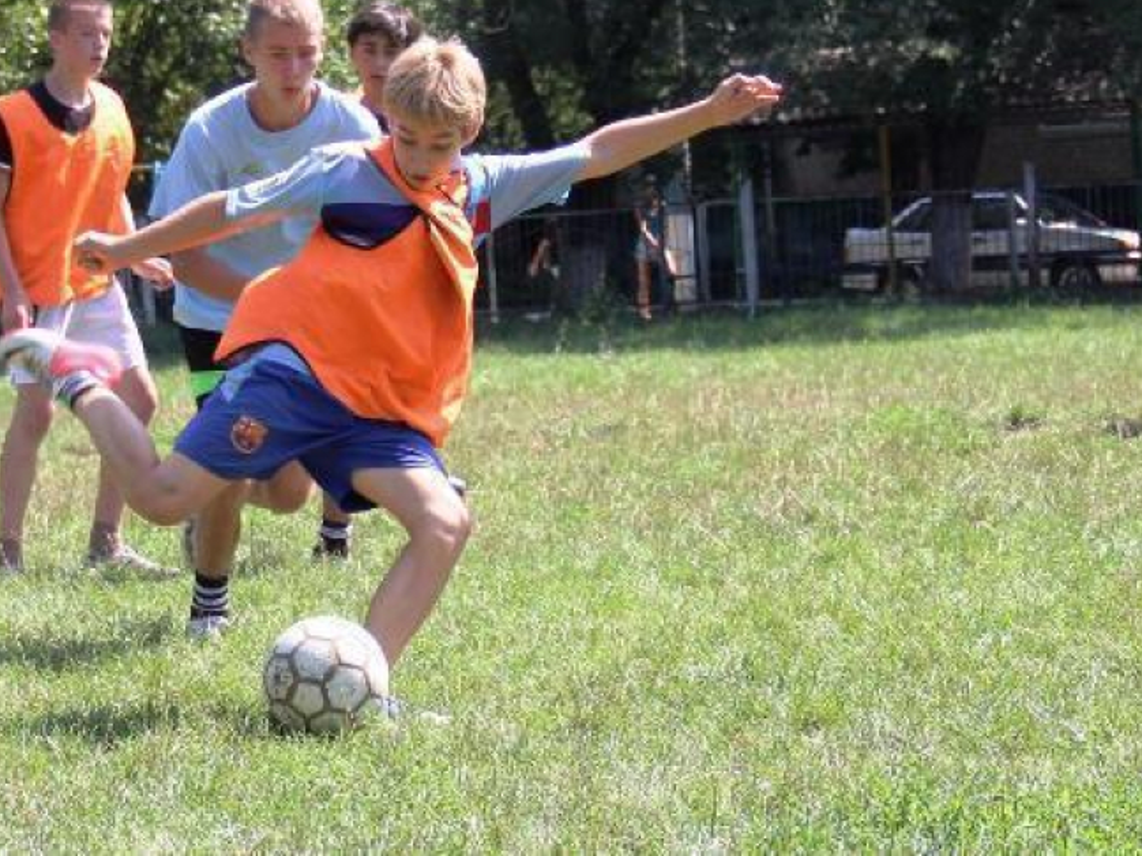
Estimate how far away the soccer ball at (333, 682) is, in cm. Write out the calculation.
Opposite edges: (262, 674), (389, 674)
True size ≈ 30.3 cm
Size in pixels = 389 - 262 = 127 px
Focal length ≈ 2230 px
Depth = focal length · true size / size in pixels = 2230 · 30.3 / 127 = 532.0 cm
